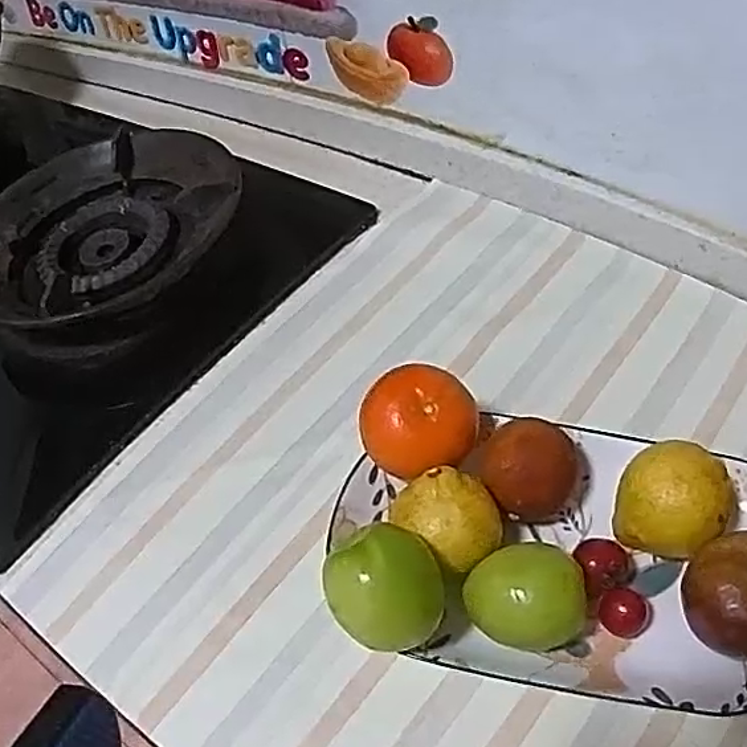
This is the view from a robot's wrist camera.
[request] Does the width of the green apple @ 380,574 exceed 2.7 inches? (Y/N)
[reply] N.
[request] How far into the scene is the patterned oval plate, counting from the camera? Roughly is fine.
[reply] Approx. 16 inches.
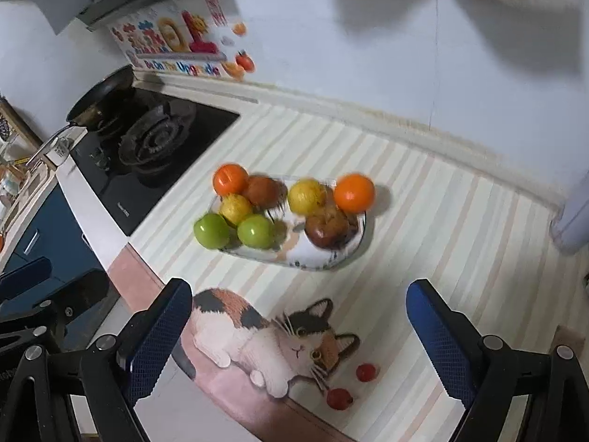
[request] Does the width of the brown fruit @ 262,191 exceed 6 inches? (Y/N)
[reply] N.
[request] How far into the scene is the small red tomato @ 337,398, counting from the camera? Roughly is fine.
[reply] Approx. 12 inches.
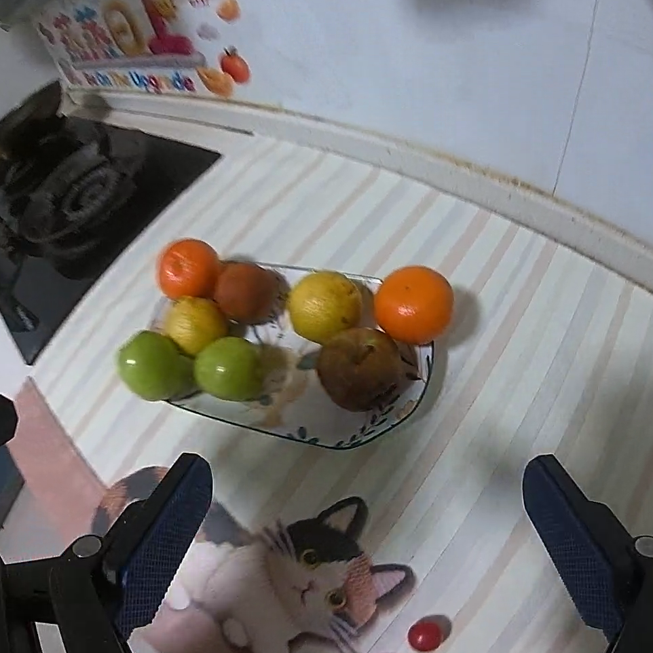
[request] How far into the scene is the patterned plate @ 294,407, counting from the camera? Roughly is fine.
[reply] Approx. 14 inches.
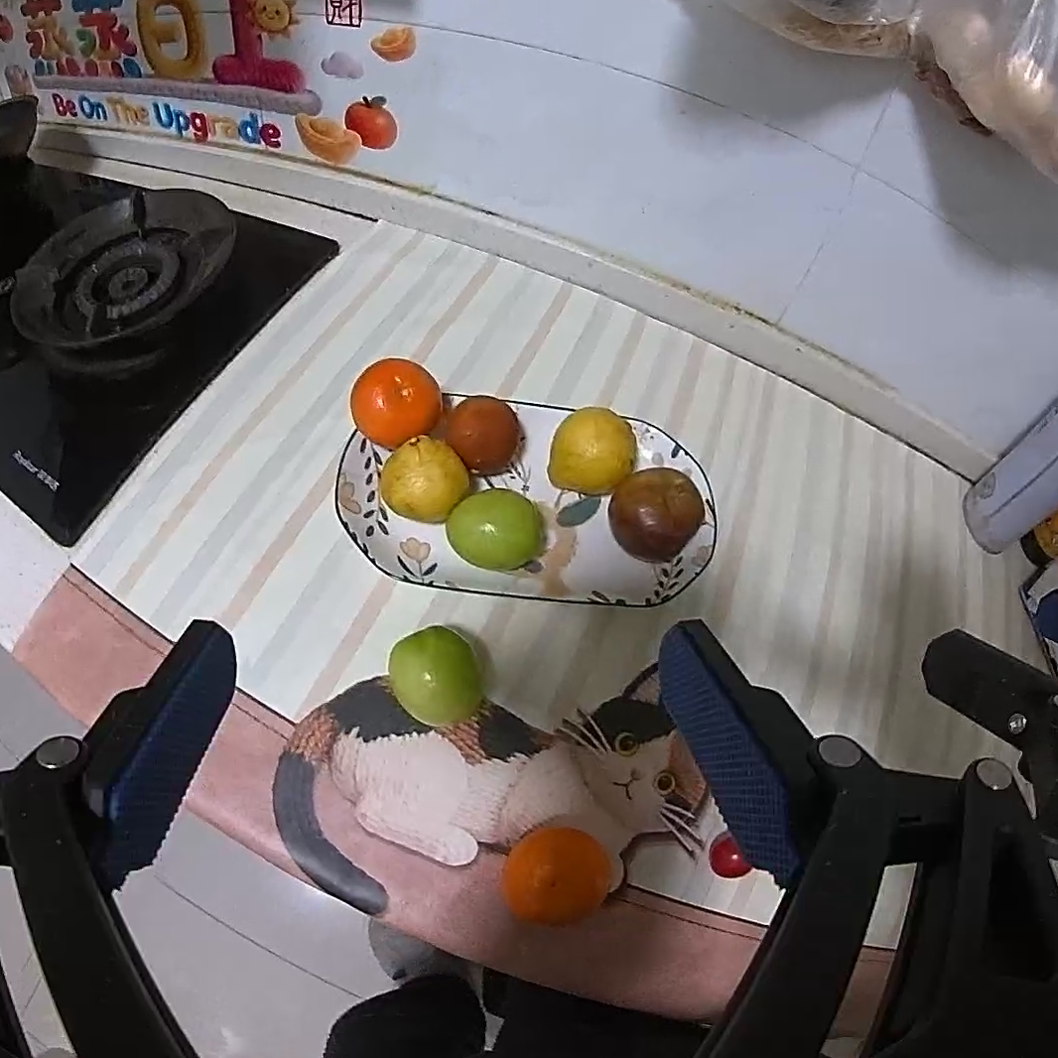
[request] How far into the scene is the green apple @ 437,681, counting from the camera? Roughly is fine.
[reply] Approx. 13 inches.
